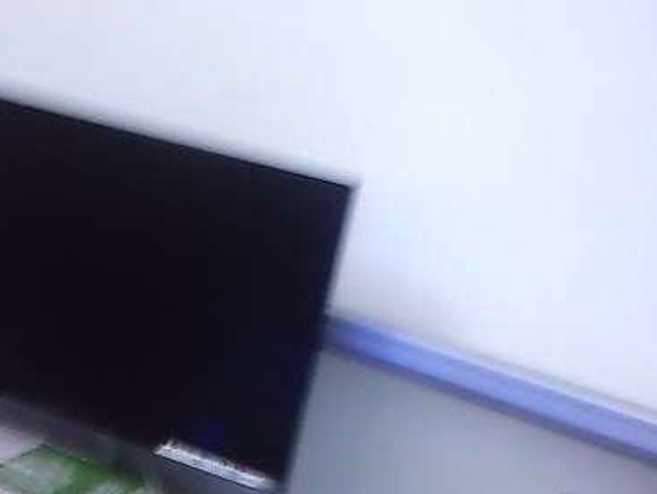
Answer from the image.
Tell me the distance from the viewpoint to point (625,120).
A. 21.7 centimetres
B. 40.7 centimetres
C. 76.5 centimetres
C
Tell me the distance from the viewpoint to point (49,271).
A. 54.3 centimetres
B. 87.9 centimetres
B
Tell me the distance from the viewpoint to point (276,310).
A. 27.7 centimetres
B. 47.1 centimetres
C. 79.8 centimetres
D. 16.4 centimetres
C
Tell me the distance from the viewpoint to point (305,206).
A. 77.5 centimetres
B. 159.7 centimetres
A
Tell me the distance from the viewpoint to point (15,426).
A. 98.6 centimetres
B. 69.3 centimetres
A
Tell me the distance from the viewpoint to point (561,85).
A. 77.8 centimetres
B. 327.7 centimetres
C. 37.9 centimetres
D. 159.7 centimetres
A
